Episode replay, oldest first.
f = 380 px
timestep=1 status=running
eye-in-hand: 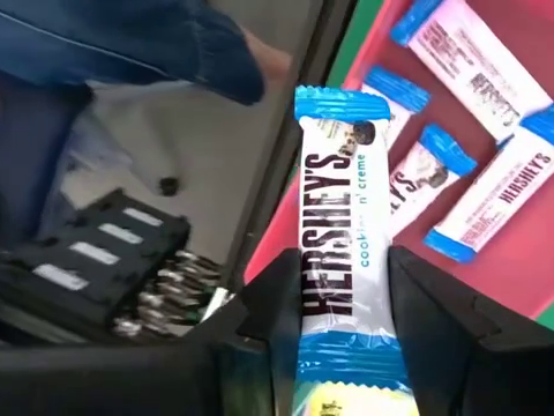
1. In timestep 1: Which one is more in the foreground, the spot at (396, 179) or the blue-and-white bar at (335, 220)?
The blue-and-white bar at (335, 220)
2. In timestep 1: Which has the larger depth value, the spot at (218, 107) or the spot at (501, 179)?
The spot at (218, 107)
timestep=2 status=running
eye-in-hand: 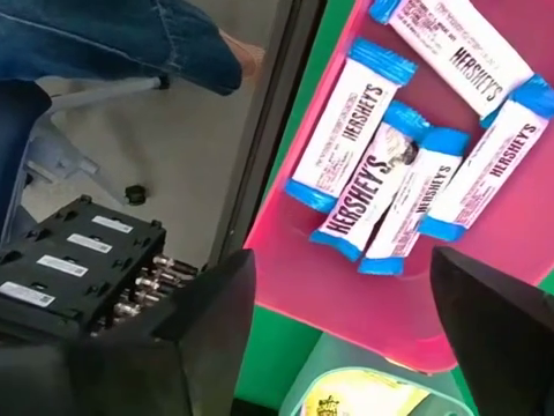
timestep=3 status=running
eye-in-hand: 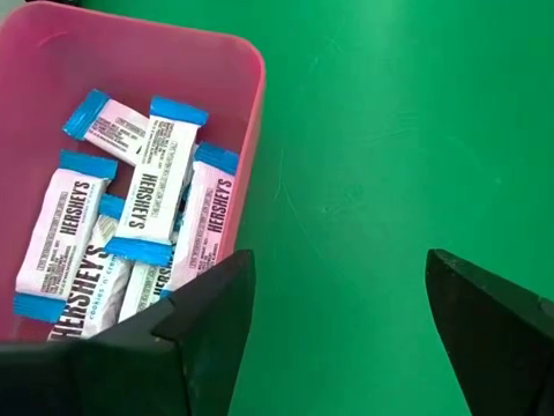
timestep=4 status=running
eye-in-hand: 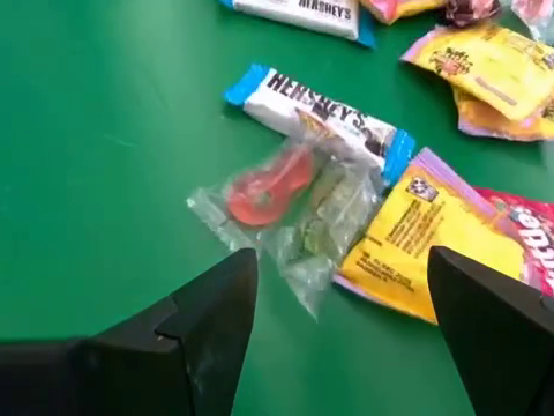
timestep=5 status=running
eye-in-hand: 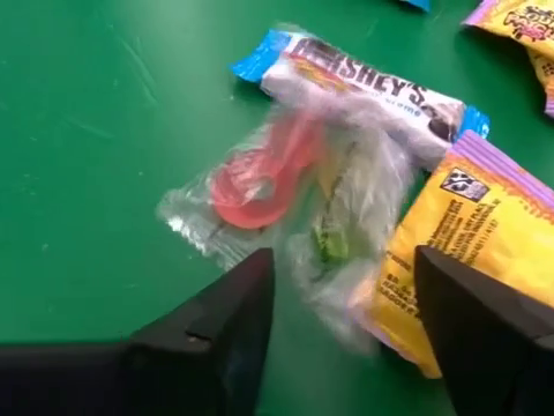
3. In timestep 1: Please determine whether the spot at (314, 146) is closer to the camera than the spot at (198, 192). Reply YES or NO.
YES
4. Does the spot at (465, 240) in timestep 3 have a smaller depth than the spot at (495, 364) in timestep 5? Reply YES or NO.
NO
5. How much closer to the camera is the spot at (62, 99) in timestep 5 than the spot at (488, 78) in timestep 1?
4.1 cm
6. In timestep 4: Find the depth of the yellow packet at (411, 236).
~14.8 cm
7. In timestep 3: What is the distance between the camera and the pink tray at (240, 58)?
~18.6 cm
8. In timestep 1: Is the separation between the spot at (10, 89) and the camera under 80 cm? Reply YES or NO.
YES
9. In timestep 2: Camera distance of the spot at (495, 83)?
~16.8 cm
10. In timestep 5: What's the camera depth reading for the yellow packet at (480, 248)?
~9.6 cm
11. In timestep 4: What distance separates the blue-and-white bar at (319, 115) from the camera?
~17.8 cm
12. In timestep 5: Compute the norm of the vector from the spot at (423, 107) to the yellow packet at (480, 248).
~5.7 cm
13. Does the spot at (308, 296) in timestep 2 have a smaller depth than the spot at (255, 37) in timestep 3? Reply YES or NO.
YES
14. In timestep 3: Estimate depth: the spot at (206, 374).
~6.8 cm
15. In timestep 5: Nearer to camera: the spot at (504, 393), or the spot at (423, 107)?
The spot at (504, 393)
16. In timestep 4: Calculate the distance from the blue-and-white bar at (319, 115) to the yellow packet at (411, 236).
~7.2 cm
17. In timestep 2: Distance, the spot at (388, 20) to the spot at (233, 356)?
~16.1 cm
